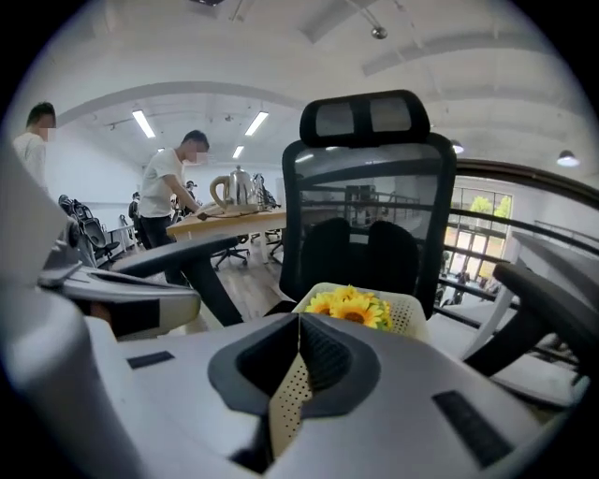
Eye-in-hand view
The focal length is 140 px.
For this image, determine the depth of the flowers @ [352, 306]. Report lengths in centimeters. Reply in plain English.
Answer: Looking through the camera, the flowers @ [352, 306] are about 23.7 cm away.
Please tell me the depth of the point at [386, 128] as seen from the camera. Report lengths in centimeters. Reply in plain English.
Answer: The point at [386, 128] lies at roughly 29.1 cm from the camera.
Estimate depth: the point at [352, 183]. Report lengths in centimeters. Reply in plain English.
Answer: From the look of it, the point at [352, 183] is 36.2 cm from the camera.
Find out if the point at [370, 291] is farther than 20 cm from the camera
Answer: Yes.
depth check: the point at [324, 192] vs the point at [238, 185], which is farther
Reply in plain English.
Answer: Measured from the camera, the farther of the point at [324, 192] and the point at [238, 185] is the point at [238, 185].
